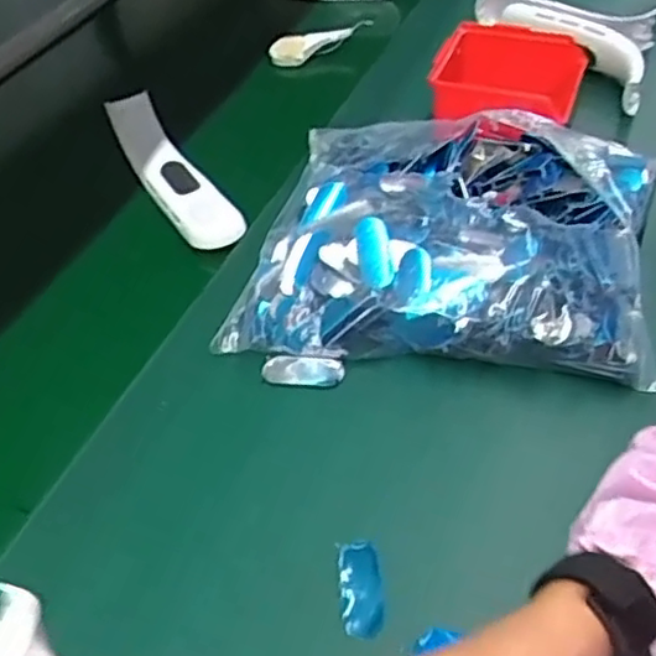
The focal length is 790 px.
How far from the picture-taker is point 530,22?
827 mm

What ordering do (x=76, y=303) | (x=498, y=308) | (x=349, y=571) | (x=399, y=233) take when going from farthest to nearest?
(x=76, y=303)
(x=399, y=233)
(x=498, y=308)
(x=349, y=571)

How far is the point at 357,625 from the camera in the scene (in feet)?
1.47

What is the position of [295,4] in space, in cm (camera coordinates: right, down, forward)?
(-4.2, -42.0, 103.8)

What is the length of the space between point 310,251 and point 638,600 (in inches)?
13.71

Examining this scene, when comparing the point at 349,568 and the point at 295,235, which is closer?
the point at 349,568

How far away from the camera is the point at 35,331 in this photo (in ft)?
2.32

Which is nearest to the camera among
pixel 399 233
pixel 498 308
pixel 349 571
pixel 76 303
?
pixel 349 571

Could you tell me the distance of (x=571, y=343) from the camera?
536 mm

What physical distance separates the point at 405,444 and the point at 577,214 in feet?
0.79

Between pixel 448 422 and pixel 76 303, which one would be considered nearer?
pixel 448 422

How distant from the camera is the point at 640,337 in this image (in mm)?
547

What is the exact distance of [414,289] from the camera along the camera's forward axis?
1.832 feet

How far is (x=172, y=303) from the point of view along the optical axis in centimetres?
70.6

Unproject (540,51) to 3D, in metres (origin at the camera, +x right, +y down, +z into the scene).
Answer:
(0.212, -0.277, 0.782)

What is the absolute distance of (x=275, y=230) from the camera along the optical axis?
645 millimetres

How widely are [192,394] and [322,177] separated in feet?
0.70

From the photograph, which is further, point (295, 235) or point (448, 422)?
point (295, 235)

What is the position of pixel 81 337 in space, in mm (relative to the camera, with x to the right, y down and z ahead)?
(-215, 8, 710)

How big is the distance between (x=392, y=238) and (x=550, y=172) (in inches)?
6.66

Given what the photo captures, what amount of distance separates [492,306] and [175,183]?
1.117 ft

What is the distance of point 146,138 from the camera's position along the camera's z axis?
2.507ft

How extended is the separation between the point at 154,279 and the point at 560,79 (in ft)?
1.46
